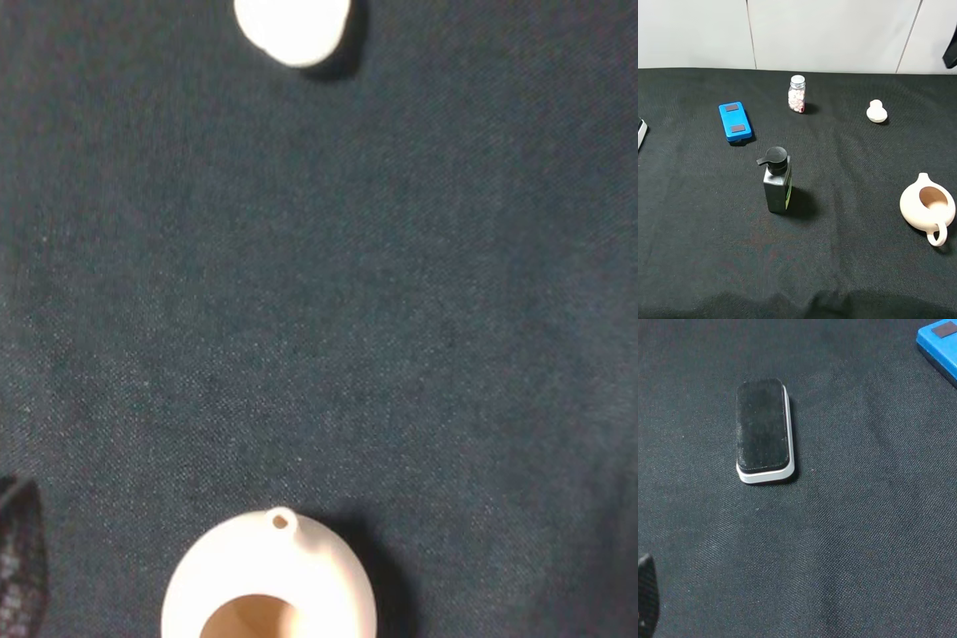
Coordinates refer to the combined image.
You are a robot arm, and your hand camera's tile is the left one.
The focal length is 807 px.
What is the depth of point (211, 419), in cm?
36.6
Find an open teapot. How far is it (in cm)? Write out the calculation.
Pixel: (269, 590)
Opposite edges: (174, 571), (365, 571)
Span in pixels = 365 - 174 = 191 px
Real span ≈ 7.7 cm
Depth = focal length * real span / span in pixels = 807 * 7.7 / 191 = 32.5 cm
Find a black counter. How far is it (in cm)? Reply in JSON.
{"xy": [502, 334], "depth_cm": 35.3}
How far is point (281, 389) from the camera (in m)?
0.362
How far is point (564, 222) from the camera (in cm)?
34.8
